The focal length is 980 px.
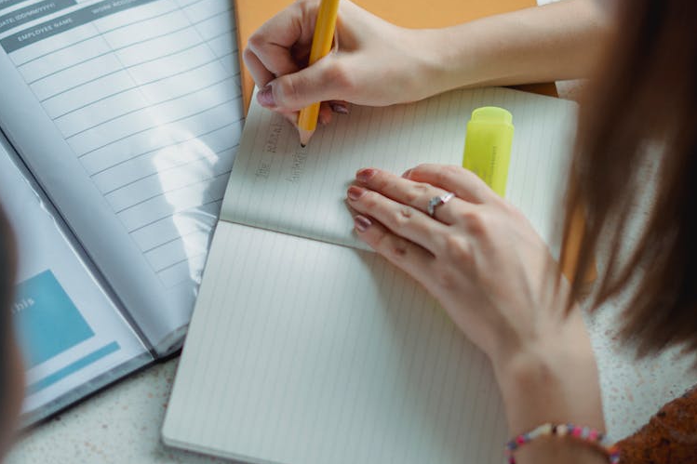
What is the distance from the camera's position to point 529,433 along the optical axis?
0.62 m

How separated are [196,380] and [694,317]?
0.31 m

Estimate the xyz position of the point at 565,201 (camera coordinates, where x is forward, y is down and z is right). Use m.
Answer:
(0.62, -0.02, 0.14)

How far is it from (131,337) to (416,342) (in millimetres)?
194

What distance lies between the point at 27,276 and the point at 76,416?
0.34 ft

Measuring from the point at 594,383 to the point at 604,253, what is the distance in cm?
10

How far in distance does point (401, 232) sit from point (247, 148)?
138mm

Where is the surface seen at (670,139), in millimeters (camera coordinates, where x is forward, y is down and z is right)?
(521, -49, 171)

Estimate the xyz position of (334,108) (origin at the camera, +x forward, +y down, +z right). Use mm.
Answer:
(756, -96, -11)

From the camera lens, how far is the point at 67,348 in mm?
652

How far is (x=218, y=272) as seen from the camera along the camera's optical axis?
680mm

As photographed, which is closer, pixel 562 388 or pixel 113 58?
pixel 562 388

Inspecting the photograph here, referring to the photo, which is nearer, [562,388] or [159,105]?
[562,388]

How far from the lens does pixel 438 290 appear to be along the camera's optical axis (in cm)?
68

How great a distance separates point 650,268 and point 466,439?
16 centimetres

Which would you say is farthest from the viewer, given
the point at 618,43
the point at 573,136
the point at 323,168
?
the point at 323,168

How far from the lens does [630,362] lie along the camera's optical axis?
69cm

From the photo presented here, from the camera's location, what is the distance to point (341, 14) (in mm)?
749

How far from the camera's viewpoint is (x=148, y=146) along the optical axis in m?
0.73

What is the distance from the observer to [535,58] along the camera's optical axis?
0.76m

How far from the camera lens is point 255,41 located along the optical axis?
729 mm

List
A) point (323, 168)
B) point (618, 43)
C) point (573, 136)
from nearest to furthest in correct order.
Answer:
point (618, 43) → point (573, 136) → point (323, 168)

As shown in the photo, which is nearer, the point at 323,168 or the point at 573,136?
the point at 573,136
